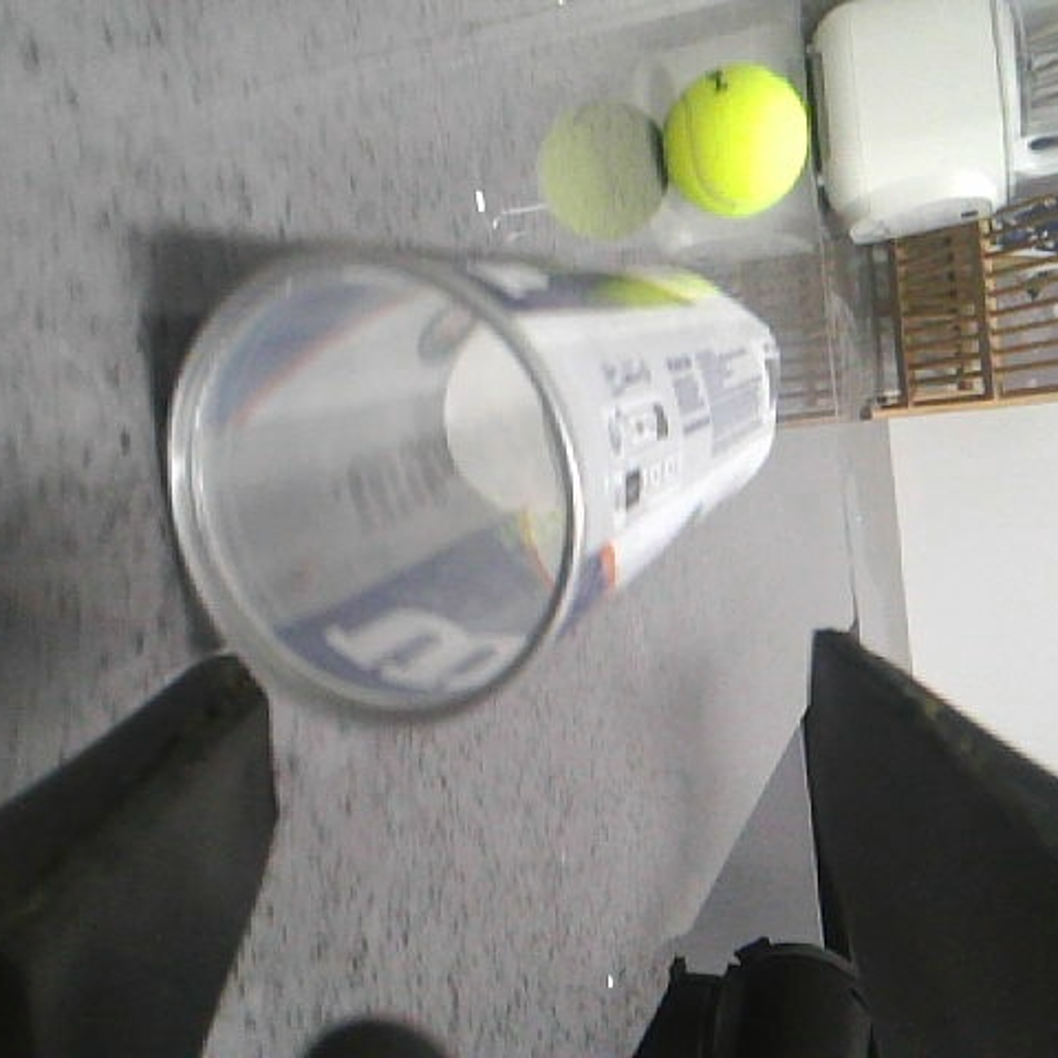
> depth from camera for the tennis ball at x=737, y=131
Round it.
Roughly 45 cm from the viewpoint.
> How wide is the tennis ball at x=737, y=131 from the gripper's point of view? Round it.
My estimate is 6 cm.
